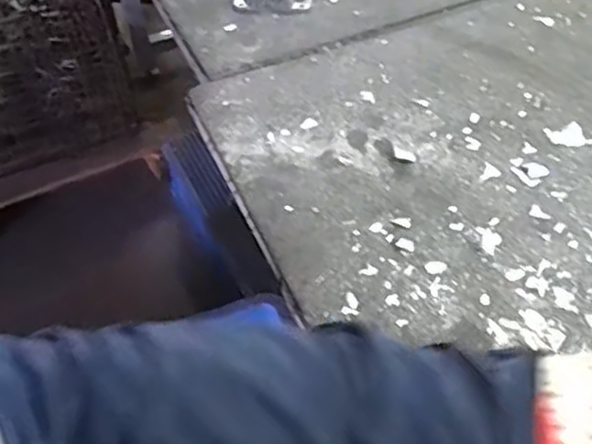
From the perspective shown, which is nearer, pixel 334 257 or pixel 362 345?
pixel 362 345

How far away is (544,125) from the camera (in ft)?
2.048

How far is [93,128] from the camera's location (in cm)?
147.5

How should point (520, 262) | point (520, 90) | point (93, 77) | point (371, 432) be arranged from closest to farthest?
point (371, 432)
point (520, 262)
point (520, 90)
point (93, 77)

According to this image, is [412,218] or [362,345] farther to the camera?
[412,218]

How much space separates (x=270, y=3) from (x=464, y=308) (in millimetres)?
413

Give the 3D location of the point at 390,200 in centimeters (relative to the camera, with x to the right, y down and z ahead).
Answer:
(7.6, -1.7, 57.7)

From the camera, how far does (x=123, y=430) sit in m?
0.307

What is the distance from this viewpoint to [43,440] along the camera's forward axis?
0.289 metres

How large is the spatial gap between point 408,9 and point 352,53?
0.100m

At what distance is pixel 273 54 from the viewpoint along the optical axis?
0.714m

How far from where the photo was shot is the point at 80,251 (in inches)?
63.89

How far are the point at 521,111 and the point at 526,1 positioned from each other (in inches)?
7.64

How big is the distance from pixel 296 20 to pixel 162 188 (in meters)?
0.919

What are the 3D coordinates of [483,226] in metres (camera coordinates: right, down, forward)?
(0.143, 0.003, 0.552)

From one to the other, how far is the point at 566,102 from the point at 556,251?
0.181m

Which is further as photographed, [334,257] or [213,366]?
[334,257]

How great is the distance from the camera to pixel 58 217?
1.579 meters

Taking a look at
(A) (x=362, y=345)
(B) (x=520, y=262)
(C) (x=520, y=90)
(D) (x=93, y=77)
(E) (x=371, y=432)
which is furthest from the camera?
(D) (x=93, y=77)

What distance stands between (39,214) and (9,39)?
0.384 meters

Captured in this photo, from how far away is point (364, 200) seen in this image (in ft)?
1.901

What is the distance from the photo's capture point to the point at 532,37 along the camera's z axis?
72.3 centimetres

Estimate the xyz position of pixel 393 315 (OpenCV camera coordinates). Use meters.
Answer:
(0.067, 0.063, 0.506)
